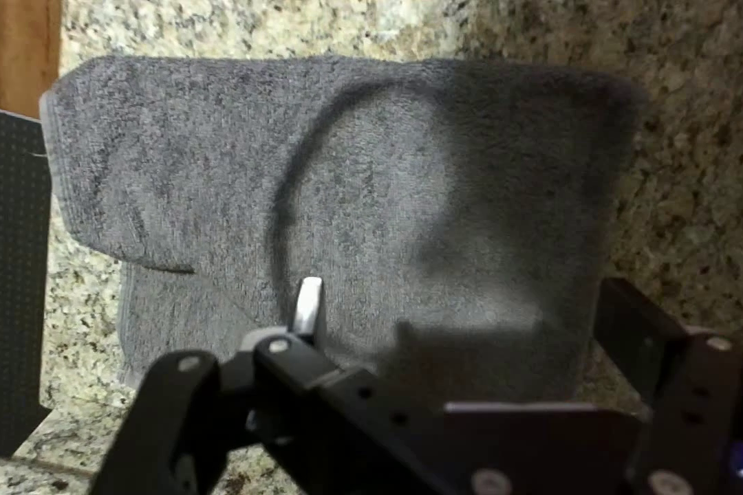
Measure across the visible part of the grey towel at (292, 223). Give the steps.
Actual size ≈ 39.2 cm
Edges: (61, 212), (605, 239)
Size in the image = √((605 − 61)² + (239 − 212)²) = 545 px
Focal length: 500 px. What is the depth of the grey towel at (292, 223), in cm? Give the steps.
Depth = focal length × actual size ÷ size in the image = 500 × 39.2 ÷ 545 = 36.0 cm
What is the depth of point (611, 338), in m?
0.152
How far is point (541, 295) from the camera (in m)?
0.400
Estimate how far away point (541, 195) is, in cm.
37.6
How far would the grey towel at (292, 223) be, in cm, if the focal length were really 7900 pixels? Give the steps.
Depth = focal length × actual size ÷ size in the image = 7900 × 39.2 ÷ 545 = 568.2 cm
